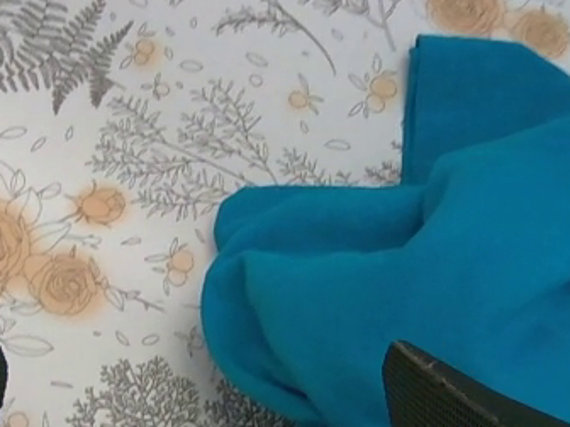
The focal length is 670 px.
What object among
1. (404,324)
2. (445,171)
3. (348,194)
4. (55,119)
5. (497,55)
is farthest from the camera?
(497,55)

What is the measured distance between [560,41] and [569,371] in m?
0.214

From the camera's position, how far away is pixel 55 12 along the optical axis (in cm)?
32.4

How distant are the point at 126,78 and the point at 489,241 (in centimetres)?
19.2

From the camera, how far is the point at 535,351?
0.197m

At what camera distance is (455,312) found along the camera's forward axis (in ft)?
0.629

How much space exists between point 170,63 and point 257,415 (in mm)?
170

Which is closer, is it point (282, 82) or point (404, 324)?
point (404, 324)

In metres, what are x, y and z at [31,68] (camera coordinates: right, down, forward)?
(-0.121, -0.070, 0.312)

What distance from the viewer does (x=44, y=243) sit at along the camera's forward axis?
285 mm

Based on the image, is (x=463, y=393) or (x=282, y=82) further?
(x=282, y=82)

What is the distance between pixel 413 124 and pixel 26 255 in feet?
0.617

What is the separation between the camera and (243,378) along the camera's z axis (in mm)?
226

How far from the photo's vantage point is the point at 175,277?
0.289 meters

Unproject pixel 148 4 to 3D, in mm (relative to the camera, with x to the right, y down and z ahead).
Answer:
(-68, -103, 333)

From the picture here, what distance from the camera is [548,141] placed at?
24.5 centimetres

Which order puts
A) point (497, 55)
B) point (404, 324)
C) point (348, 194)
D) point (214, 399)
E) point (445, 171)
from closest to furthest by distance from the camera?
point (404, 324)
point (445, 171)
point (348, 194)
point (214, 399)
point (497, 55)

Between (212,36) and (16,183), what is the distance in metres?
0.119

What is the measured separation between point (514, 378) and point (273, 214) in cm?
10.2

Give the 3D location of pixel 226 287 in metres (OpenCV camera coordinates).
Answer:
(-0.022, 0.027, 0.243)

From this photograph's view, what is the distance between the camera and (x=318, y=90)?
13.00 inches

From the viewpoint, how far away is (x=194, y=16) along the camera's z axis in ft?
1.097

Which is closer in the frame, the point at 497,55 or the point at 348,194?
the point at 348,194
